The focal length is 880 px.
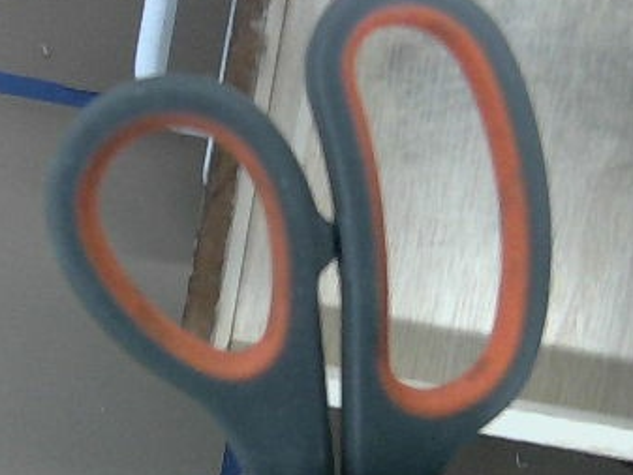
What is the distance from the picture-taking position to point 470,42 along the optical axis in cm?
13.6

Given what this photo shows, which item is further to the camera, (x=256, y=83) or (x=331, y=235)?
(x=256, y=83)

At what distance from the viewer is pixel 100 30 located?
42.2cm

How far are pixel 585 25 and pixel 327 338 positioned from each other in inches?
6.41

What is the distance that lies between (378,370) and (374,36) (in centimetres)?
20.7

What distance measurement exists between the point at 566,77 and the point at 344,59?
20.2 cm

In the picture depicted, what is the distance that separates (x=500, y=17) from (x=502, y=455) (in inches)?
8.41

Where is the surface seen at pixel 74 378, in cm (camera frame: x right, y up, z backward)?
(-11.6, -6.7, -41.3)

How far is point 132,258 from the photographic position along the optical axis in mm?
417

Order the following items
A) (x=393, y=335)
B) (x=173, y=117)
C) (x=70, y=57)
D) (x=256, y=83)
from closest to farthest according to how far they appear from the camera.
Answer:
(x=173, y=117) < (x=256, y=83) < (x=393, y=335) < (x=70, y=57)

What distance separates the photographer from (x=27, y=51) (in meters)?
0.419

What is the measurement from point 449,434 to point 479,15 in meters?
0.063

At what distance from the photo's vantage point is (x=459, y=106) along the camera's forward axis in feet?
1.032

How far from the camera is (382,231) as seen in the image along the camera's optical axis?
0.129 m

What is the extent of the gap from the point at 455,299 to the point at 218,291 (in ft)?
0.317

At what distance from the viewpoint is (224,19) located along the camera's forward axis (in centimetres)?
42.6

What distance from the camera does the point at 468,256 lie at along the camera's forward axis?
310 mm

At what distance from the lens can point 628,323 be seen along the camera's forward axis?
30.6 centimetres

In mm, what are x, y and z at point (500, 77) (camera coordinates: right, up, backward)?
(28, 24, -138)

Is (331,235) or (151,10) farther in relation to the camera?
(151,10)

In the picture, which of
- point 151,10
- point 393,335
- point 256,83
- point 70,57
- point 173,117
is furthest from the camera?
point 70,57

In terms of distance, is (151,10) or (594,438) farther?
(151,10)

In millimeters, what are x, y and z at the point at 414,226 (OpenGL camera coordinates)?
(34, 4, -312)
